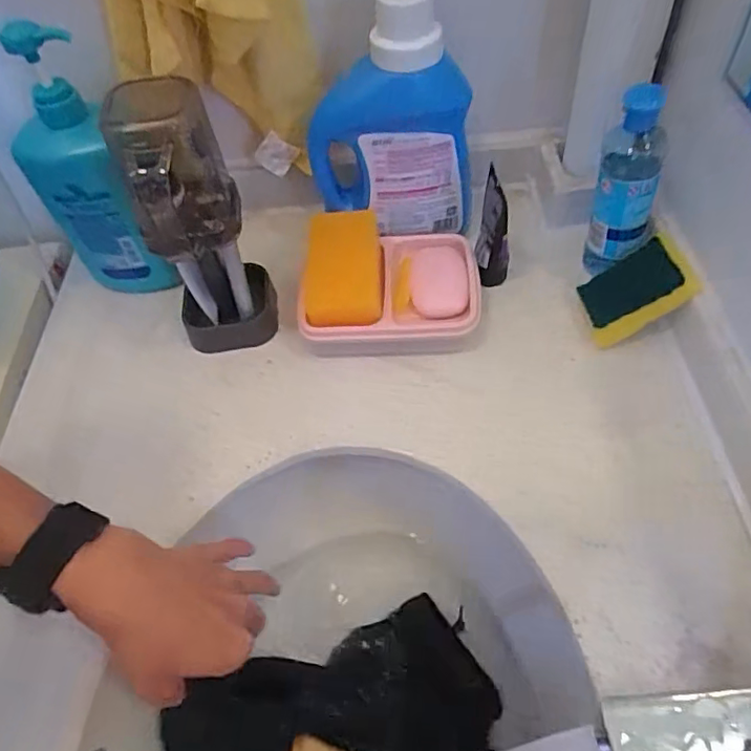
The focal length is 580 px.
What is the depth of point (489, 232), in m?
0.49
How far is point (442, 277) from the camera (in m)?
0.51
